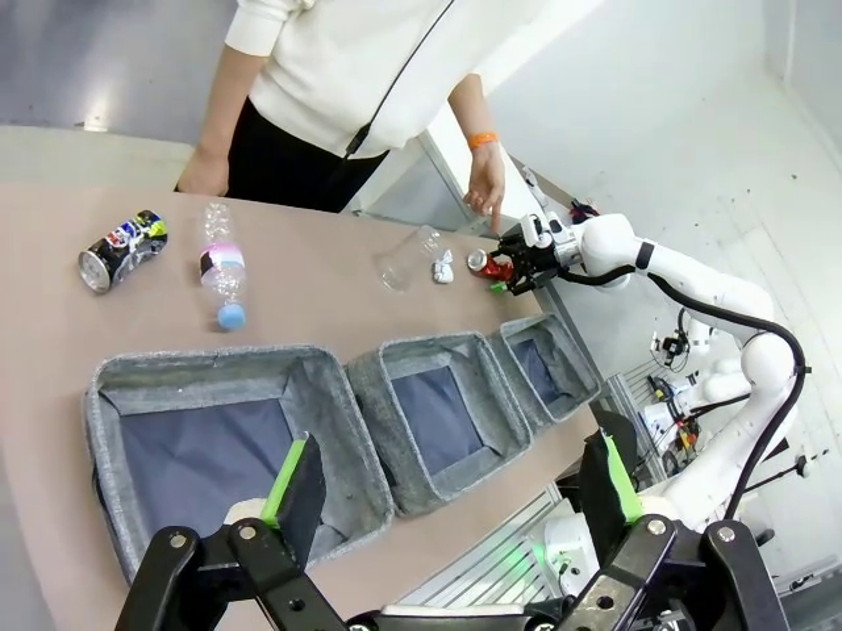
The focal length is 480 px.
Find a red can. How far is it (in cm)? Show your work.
Location: (483, 266)
Endpoints: (467, 257), (512, 277)
Apparent size = sqrt((512 - 467)**2 + (277 - 257)**2) = 49 px
Physical size ~ 11.6 cm
Depth = focal length * physical size / apparent size = 480 * 11.6 / 49 = 113.6 cm
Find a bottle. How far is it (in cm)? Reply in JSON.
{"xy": [224, 266], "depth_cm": 53.4}
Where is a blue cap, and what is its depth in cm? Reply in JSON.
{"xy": [232, 314], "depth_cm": 52.5}
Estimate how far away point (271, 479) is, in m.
0.490
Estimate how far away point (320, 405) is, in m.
0.552
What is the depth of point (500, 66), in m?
2.225
